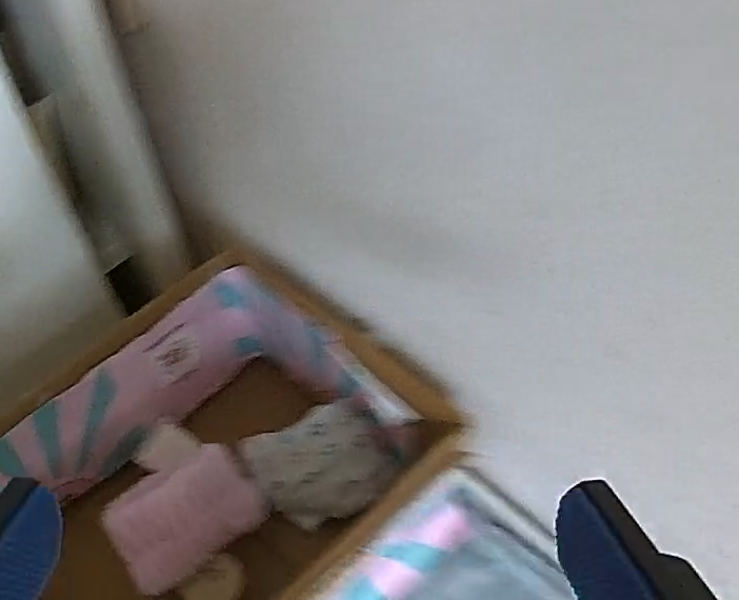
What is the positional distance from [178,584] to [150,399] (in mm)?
117

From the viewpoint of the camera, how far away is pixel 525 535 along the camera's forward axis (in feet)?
1.140

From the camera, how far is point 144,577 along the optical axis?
321 millimetres

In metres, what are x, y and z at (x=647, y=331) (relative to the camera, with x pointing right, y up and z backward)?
(0.095, -0.010, -0.206)

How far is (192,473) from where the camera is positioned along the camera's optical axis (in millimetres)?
348

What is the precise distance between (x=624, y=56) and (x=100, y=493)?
1.259ft

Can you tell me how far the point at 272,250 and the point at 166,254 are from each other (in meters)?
0.082

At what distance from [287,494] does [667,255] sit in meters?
0.255

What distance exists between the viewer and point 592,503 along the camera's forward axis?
98 millimetres

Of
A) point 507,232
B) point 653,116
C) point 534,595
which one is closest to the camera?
point 653,116

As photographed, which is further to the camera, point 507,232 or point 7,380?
point 7,380

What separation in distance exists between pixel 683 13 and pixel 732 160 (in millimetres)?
41

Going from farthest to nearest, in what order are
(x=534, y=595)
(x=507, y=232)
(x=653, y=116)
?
(x=534, y=595)
(x=507, y=232)
(x=653, y=116)

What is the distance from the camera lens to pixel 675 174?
16.7cm

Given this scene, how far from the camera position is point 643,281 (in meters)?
0.196

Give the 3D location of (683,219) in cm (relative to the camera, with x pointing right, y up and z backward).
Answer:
(9.2, 2.3, -17.3)

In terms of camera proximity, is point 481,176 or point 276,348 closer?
point 481,176

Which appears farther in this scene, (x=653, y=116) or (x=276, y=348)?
(x=276, y=348)

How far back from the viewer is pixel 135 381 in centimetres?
37.1

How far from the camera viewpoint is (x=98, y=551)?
358mm

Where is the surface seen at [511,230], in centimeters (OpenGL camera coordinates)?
(5.0, 2.5, -22.6)

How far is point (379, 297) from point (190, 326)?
0.140 metres

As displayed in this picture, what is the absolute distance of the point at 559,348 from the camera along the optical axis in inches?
9.60
